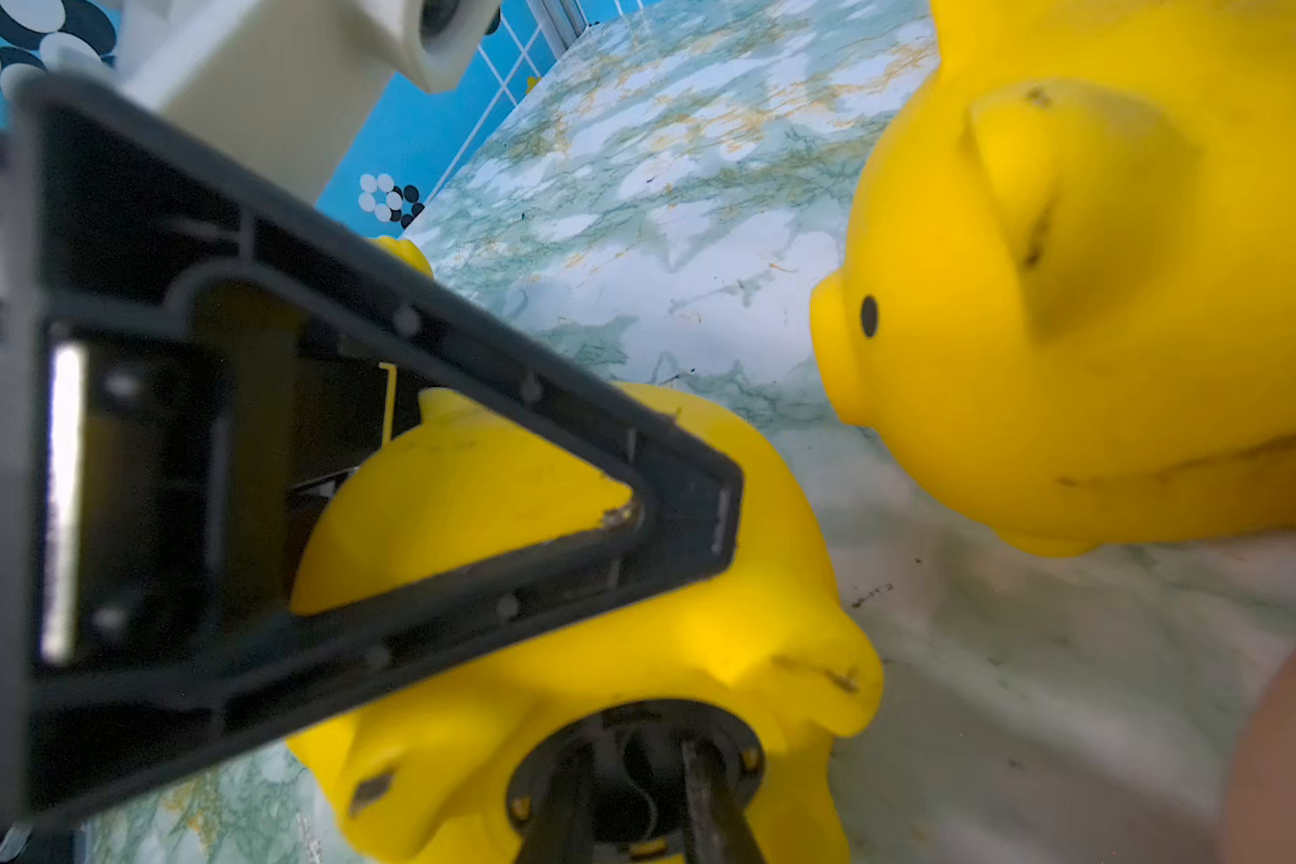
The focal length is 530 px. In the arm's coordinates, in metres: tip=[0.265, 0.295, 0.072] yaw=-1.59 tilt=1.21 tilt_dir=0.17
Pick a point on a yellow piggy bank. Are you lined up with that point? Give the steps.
Yellow piggy bank: at (1084, 318)
Where the gripper would land if lowered vertically: (624, 770)
Offset right in the image: about 0.084 m
Offset up in the image: about 0.043 m
Image right, in the arm's axes = (cos(yaw), sin(yaw)) = (cos(-1.59), sin(-1.59)) = (-0.019, -1.000)
Image up, in the arm's axes = (-sin(yaw), cos(yaw)) = (1.000, -0.019)
Move = offset right * image right + offset up * image up = 0.084 * (-0.019, -1.000) + 0.043 * (1.000, -0.019) = (0.041, -0.085) m
New position = tip + move = (0.265, 0.295) + (0.041, -0.085) = (0.306, 0.210) m
Length of the move = sqrt(0.041^2 + (-0.085)^2) = 0.094 m
Lined up (within 0.02 m)? 0.094 >= 0.02, so no
